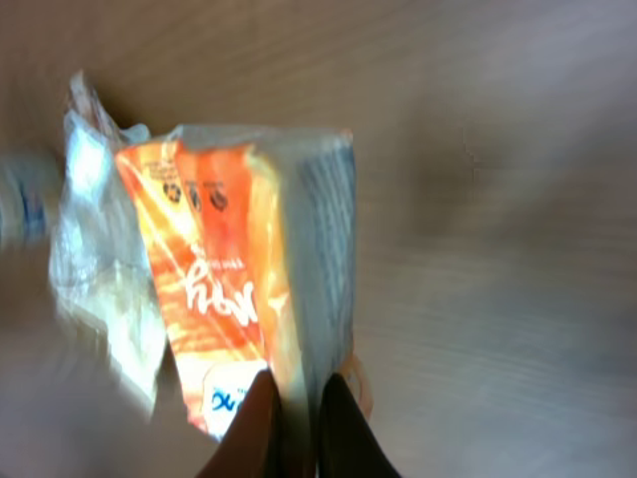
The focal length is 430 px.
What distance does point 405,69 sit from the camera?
204mm

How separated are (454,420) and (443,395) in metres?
0.016

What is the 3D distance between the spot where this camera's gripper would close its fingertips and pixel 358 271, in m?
0.152

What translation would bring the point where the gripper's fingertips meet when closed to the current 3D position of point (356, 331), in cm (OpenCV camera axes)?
(2.5, 2.0, 16.0)

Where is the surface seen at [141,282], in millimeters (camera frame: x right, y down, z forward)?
(-133, 32, 318)

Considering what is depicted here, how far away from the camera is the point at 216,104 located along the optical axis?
0.262m

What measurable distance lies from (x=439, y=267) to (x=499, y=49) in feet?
0.338

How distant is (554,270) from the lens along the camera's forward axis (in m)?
0.195

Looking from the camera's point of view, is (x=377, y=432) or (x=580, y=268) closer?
(x=580, y=268)

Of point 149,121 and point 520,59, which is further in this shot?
point 149,121

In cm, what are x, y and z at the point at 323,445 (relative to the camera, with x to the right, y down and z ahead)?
(0.1, 3.5, 7.2)

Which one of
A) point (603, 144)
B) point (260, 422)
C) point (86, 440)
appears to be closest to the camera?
point (260, 422)

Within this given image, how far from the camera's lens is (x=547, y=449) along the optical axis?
218mm

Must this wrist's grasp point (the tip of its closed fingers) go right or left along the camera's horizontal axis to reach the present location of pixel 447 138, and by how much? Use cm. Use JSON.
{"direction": "right", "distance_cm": 6.3}

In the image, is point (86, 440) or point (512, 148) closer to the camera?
point (512, 148)

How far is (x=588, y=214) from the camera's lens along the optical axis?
0.183 metres

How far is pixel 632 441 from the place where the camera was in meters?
0.198

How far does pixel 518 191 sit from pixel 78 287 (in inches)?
12.33

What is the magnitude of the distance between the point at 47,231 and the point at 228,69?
22.3 centimetres

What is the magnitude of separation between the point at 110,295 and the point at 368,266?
205 mm

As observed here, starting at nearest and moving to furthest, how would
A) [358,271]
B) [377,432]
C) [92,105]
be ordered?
[358,271]
[377,432]
[92,105]

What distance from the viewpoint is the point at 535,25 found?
0.175m

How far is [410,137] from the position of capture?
21.1 cm

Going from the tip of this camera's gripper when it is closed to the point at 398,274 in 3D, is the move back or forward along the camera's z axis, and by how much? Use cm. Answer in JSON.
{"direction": "forward", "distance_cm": 13.8}

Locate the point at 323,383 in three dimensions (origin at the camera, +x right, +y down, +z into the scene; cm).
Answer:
(0.1, 2.8, 8.3)

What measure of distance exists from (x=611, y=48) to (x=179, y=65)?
22.7 centimetres

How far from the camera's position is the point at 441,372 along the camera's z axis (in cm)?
23.5
